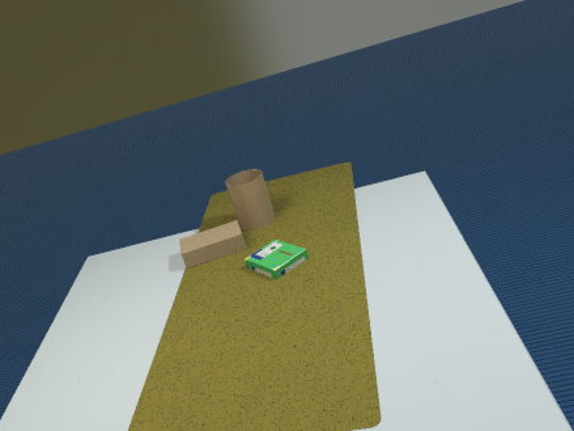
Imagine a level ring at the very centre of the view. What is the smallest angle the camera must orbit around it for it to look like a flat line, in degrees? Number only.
24
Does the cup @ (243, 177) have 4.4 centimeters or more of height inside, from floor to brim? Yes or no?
yes
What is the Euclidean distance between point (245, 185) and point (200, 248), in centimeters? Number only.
11.2
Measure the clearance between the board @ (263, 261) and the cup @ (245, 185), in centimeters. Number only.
7.9
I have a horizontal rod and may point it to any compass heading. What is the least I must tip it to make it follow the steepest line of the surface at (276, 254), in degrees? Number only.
1
